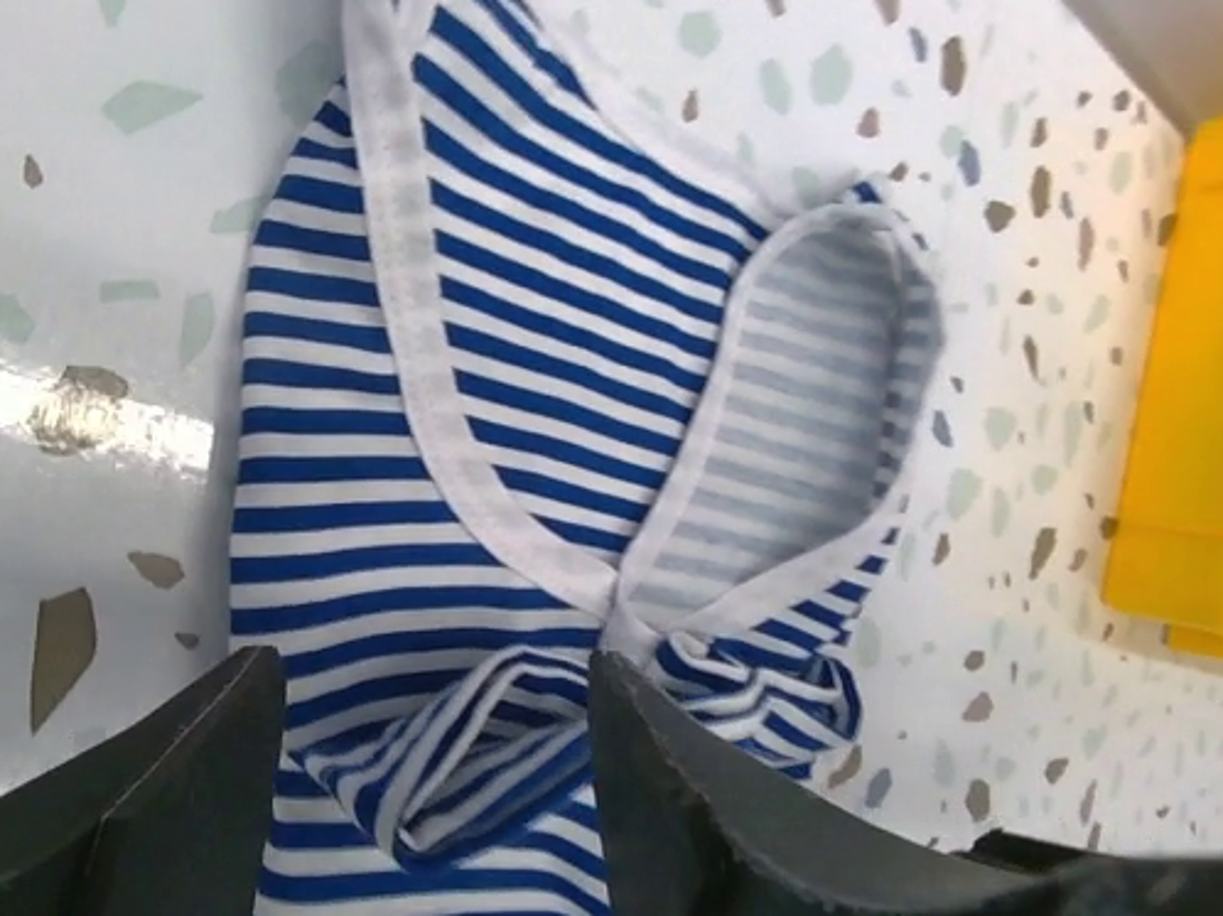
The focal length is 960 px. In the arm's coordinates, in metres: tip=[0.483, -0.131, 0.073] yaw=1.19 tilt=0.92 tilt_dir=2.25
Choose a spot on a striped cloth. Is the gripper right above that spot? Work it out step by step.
Striped cloth: at (580, 399)
Spot straight below the gripper: (303, 618)
Error right in the picture ≈ 0.078 m
Error up in the picture ≈ 0.045 m
Picture right, in the arm's axes = (cos(yaw), sin(yaw)) = (cos(1.19), sin(1.19)) = (0.372, 0.928)
Picture up, in the arm's axes = (-sin(yaw), cos(yaw)) = (-0.928, 0.372)
Move = error right × picture right + error up × picture up = 0.078 × (0.372, 0.928) + 0.045 × (-0.928, 0.372) = (-0.013, 0.089) m
Target = tip + move = (0.483, -0.131) + (-0.013, 0.089) = (0.470, -0.042) m
Distance to move = √((-0.013)² + 0.089²) = 0.090 m
Lined up (within 0.02 m)? 0.090 ≥ 0.02, so no
